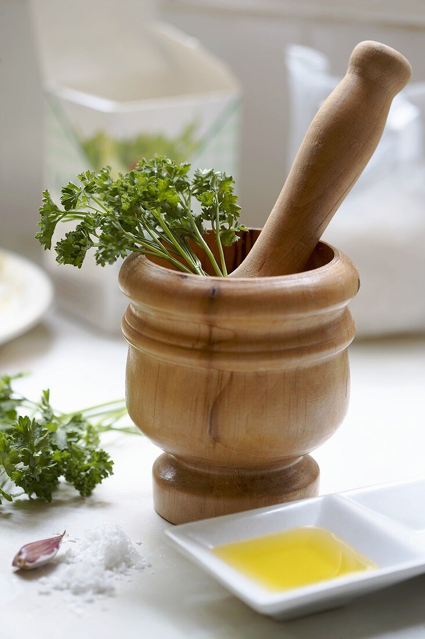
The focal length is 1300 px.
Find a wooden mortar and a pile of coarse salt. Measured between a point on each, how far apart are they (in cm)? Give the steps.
Wooden mortar: pixel (237, 377), depth ~ 54.4 cm
Pile of coarse salt: pixel (93, 564), depth ~ 55.0 cm
Offset across the image ~ 10.0 cm
Depth offset = 55.0 - 54.4 = 0.6 cm
Distance = sqrt(offset across the image**2 + depth offset**2) = sqrt(10.0**2 + 0.6**2) = 10.0 cm
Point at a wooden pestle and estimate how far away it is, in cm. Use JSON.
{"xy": [328, 161], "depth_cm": 58.5}
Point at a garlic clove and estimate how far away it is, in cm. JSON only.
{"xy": [37, 553], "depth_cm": 55.0}
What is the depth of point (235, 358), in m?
0.539
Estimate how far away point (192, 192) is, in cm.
59.1
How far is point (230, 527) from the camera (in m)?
0.538
